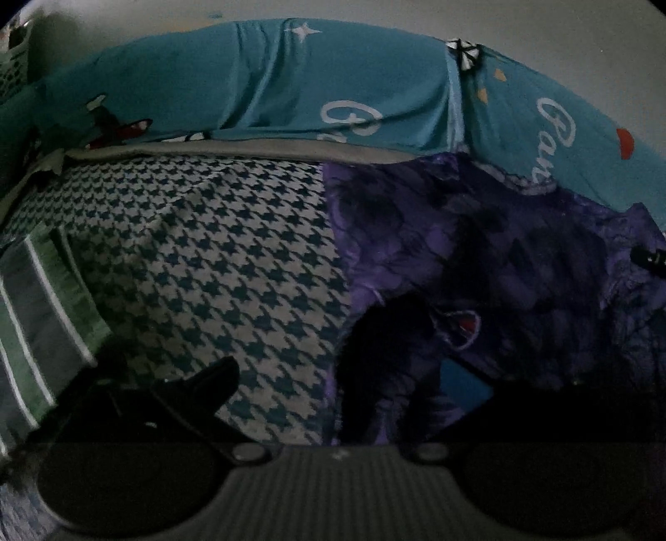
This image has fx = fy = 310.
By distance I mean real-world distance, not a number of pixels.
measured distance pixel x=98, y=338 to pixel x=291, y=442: 146 millimeters
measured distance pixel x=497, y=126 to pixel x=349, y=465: 417 millimeters
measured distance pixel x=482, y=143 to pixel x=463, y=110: 51 millimeters
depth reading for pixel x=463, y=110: 317 millimeters
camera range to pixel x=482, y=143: 341 millimeters
